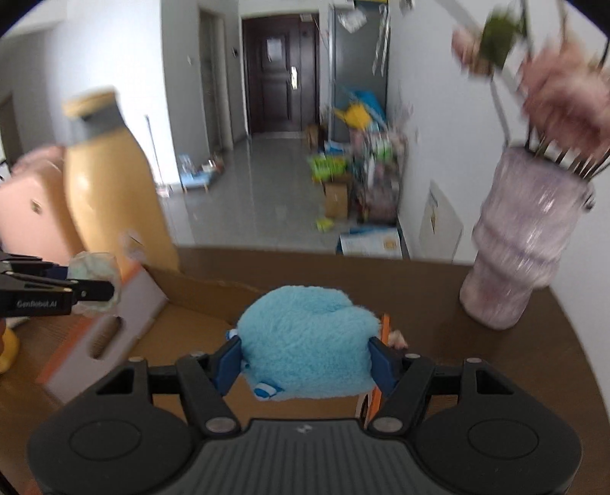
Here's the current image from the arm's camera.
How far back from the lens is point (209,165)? About 284.5 centimetres.
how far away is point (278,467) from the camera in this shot About 4.7 centimetres.
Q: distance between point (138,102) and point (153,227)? About 262.0 centimetres.
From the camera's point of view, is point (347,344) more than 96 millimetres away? Yes.
